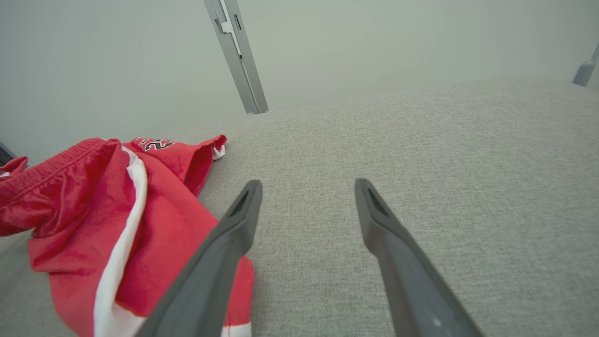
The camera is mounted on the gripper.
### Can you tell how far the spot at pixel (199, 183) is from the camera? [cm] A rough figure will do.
I'd say 24 centimeters.

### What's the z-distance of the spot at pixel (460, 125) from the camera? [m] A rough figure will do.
Looks like 0.26 meters.

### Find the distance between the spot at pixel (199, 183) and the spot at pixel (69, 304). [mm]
I get 132 millimeters.

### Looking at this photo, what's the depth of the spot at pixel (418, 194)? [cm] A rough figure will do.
It's about 19 centimeters away.

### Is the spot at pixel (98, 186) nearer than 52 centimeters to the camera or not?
Yes.

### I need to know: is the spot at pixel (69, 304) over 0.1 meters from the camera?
Yes.

